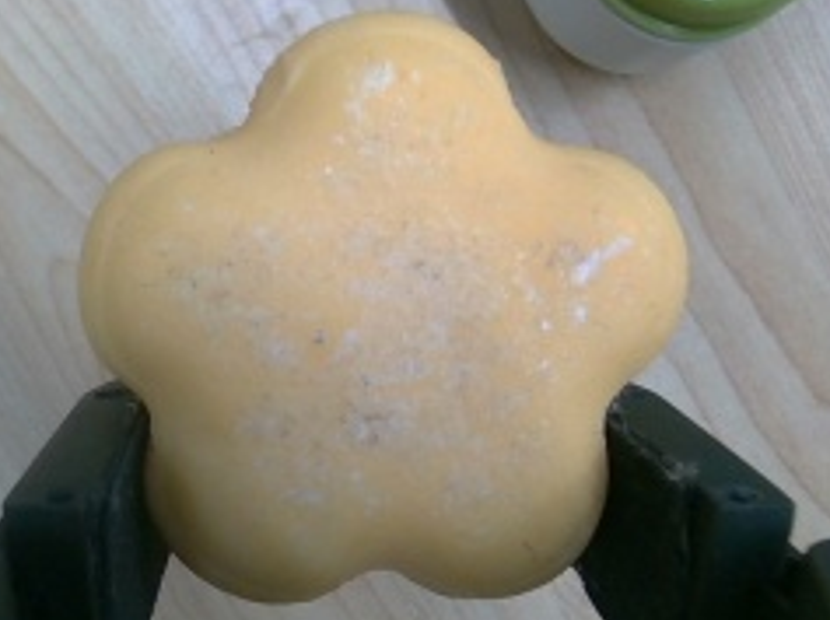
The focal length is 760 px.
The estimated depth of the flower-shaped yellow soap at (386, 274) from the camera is 6.2 centimeters.
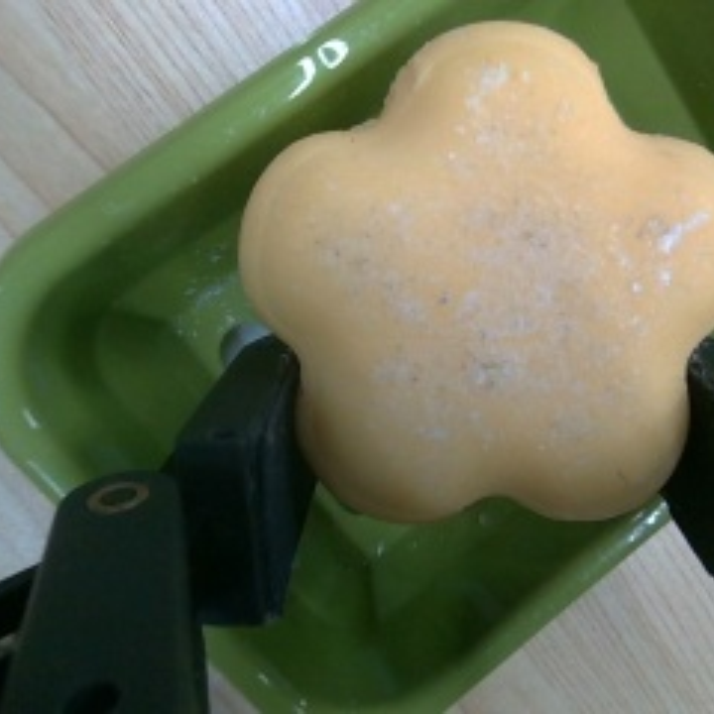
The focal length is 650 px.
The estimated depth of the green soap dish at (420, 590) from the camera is 10.7 centimeters.
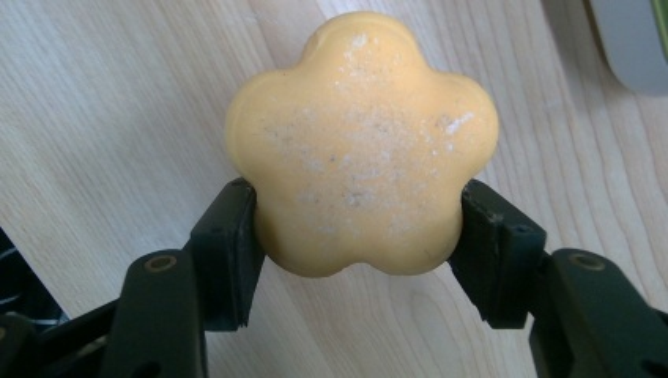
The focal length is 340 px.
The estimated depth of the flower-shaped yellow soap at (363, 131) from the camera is 6.6 centimeters.
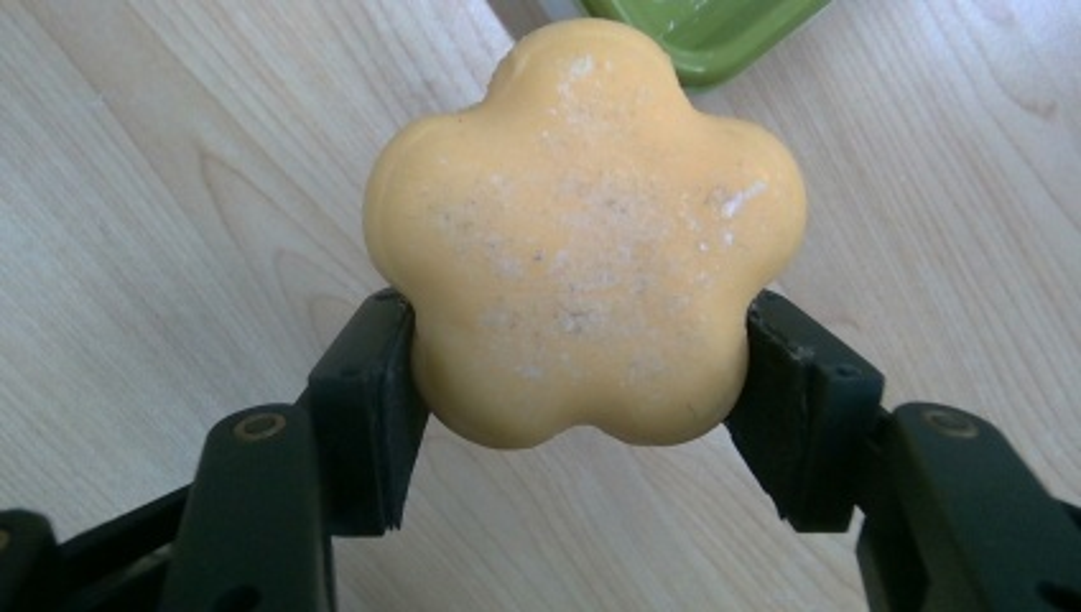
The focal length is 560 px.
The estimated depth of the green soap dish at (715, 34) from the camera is 12.8 centimeters.
